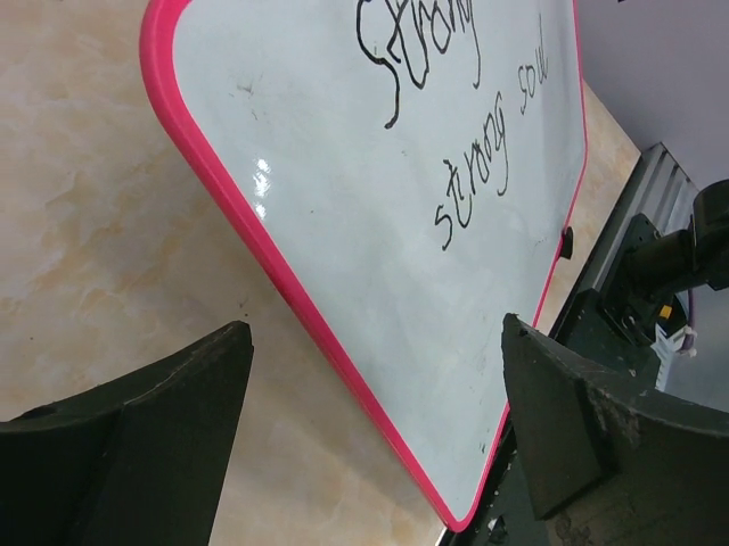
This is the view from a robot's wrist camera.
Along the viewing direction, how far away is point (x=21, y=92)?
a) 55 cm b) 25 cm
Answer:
b)
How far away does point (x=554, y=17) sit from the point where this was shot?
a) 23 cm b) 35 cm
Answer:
b)
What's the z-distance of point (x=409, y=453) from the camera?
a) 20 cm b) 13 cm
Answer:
a)
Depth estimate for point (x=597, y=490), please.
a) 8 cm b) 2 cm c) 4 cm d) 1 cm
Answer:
a)
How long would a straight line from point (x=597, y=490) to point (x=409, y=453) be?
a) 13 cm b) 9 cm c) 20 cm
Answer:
a)
